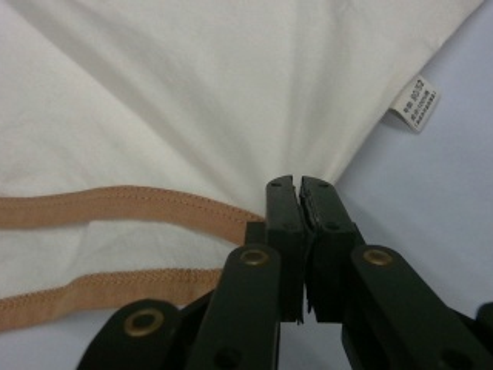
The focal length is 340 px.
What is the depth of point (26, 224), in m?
0.123
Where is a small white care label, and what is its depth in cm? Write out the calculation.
Location: (415, 104)
Edges: (402, 92), (430, 114)
Size in pixels = √((430 - 402)² + (114 - 92)²) = 36 px
True size ≈ 1.4 cm
Distance = focal length · true size / size in pixels = 340 · 1.4 / 36 = 13.2 cm
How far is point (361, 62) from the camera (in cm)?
13.9
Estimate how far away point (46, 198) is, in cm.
12.5
